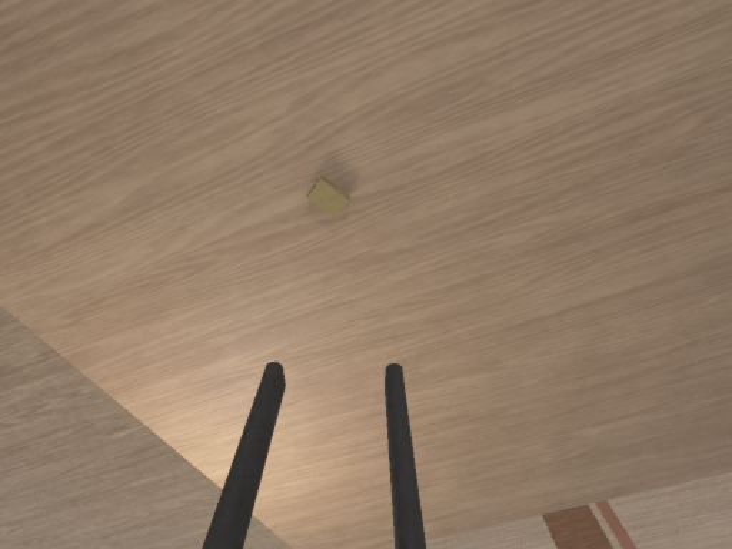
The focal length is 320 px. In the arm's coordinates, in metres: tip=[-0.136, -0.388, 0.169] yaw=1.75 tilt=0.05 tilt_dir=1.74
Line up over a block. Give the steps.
Block: pixel (328, 196)
Spot straight below the gripper: (341, 189)
Error right in the picture ≈ -0.013 m
Error up in the picture ≈ -0.003 m
Picture right, in the arm's axes = (cos(yaw), sin(yaw)) = (cos(1.75), sin(1.75)) = (-0.178, 0.984)
Picture up, in the arm's axes = (-sin(yaw), cos(yaw)) = (-0.984, -0.178)
Move = error right * picture right + error up * picture up = -0.013 * (-0.178, 0.984) + (-0.003) * (-0.984, -0.178) = (0.005, -0.012) m
Goal = tip + move = (-0.136, -0.388) + (0.005, -0.012) = (-0.131, -0.400) m
Distance to move = sqrt(0.005^2 + (-0.012)^2) = 0.013 m
Lined up before moving (within 0.02 m)? 0.013 < 0.02, so yes
